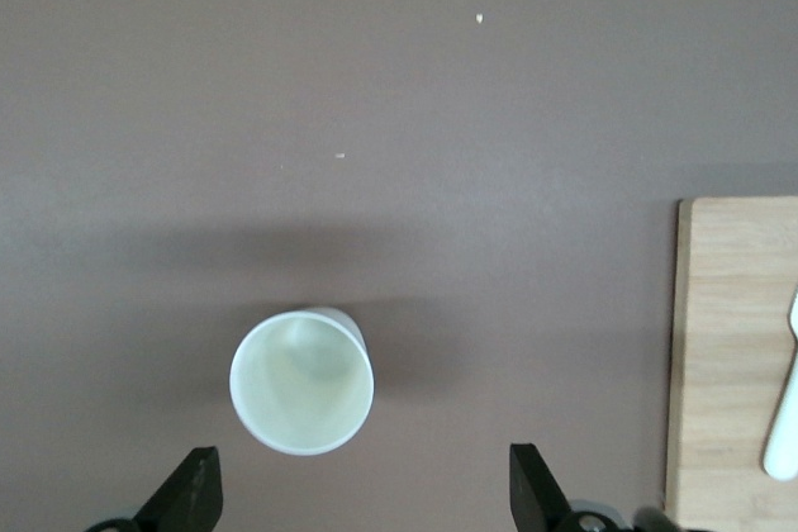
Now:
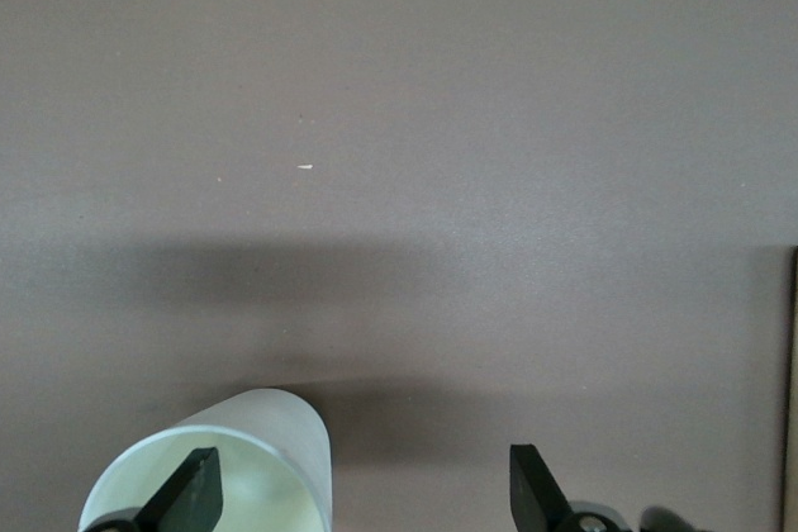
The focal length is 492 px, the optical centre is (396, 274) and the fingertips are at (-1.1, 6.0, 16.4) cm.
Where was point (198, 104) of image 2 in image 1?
[262, 111]
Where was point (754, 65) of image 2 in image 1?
[648, 72]
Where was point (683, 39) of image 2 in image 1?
[598, 56]
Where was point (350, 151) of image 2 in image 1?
[370, 143]
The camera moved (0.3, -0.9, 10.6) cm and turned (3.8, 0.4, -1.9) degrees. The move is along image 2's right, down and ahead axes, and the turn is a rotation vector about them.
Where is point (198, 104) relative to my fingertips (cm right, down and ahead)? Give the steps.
Same point in image 1: (262, 111)
Lens distortion: small
Without the rotation = (262, 111) rotated by (-3.8, -0.4, 1.9) degrees = (266, 142)
Parallax in x = 266 - 198 = 68 px
Pixels from centre = 266 - 396 = -130 px
Depth = (focal length · move right - pixels from centre · move ahead) / parallax = (492 · 0.3 - (-130) · 10.6) / 68 = (147.6 - (-1378)) / 68 = 1525.6 / 68 = 22.4 cm
Right of the camera = (x - centre x) · depth / focal length = (198 - 396) · 22.4 / 492 = -9.0 cm
Down from the camera = (y - centre y) · depth / focal length = (104 - 274) · 22.4 / 492 = -7.7 cm
From the fingertips = (right, down, depth) - fingertips = (-9.0, -7.7, 22.4) - (-1.1, 6.0, 16.4) = (-7.9, -13.7, 6.0) cm
Between the fingers? no
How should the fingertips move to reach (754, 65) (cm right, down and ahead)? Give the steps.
Same point in image 1: (648, 72)
Lens distortion: small
Without the rotation = (648, 72) rotated by (-3.8, -0.4, 1.9) degrees = (644, 118)
Parallax in x = 644 - 754 = -110 px
Pixels from centre = 644 - 396 = 248 px
Depth = (focal length · move right - pixels from centre · move ahead) / parallax = (492 · 0.3 - 248 · 10.6) / (-110) = (147.6 - 2628.8) / (-110) = -2481.2 / (-110) = 22.6 cm
Right of the camera ≈ 16.7 cm
Down from the camera ≈ -9.7 cm
From the fingertips = (right, down, depth) - fingertips = (16.7, -9.7, 22.6) - (-1.1, 6.0, 16.4) = (17.8, -15.7, 6.2) cm
Between the fingers? no
